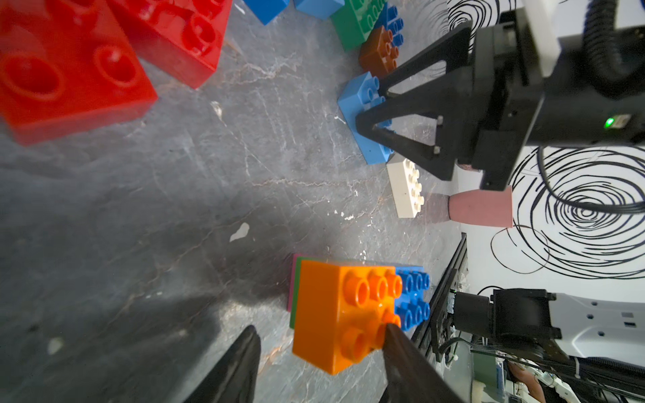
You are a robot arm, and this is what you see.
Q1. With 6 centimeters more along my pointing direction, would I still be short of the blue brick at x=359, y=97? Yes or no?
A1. yes

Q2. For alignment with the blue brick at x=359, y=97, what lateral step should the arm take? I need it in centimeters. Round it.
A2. 3 centimeters to the right, approximately.

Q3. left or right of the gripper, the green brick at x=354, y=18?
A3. Right, as far as I can tell.

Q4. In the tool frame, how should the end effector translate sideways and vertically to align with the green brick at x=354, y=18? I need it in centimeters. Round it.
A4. Move 3 centimeters to the right and 13 centimeters up.

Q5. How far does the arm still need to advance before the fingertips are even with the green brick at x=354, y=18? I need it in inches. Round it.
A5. 6 inches from the fingertips.

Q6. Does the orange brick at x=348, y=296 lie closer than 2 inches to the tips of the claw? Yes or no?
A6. yes

